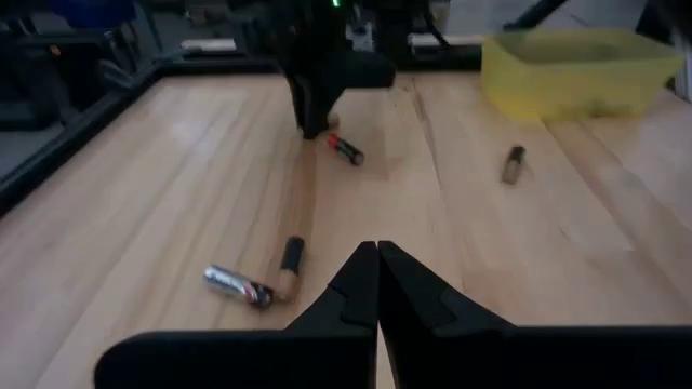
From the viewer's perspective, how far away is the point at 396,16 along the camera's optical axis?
49.0cm

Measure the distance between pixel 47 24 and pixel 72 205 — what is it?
357.4 cm

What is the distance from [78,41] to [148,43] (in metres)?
1.18

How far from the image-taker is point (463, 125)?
0.41 metres

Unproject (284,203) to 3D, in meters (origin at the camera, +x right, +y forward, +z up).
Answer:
(-0.056, 0.312, -0.005)

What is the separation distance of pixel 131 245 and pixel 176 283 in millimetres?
63

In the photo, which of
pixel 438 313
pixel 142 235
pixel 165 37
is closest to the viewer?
pixel 438 313

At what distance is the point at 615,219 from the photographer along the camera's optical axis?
284 millimetres

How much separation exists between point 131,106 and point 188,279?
0.34 meters

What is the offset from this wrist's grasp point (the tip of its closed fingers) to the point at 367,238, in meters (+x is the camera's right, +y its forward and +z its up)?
(0.005, 0.167, -0.013)

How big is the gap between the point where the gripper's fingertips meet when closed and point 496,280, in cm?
16.7

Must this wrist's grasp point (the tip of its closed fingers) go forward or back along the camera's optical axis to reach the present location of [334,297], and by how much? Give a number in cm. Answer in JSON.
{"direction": "back", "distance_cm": 4.0}

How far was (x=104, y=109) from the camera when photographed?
43.1cm

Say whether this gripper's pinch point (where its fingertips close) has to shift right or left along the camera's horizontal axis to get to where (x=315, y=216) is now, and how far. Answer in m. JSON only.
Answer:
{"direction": "left", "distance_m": 0.038}

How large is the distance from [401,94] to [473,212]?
23.9 centimetres

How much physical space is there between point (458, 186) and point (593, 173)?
13.3 centimetres

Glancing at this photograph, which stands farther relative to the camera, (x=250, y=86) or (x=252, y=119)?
(x=250, y=86)

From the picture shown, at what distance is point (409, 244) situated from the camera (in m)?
0.27

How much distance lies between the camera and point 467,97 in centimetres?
46.2

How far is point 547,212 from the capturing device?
11.54 inches

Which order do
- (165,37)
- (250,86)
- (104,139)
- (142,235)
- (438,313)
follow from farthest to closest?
(165,37)
(250,86)
(104,139)
(142,235)
(438,313)

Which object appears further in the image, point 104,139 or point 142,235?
point 104,139

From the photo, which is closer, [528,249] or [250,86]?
[528,249]

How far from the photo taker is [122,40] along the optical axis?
6.937ft

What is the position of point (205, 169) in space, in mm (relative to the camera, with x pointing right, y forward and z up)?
(-145, 355, 29)

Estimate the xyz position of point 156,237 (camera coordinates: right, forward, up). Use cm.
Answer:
(-15.7, 28.5, -3.2)

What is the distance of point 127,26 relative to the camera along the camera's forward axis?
9.423ft
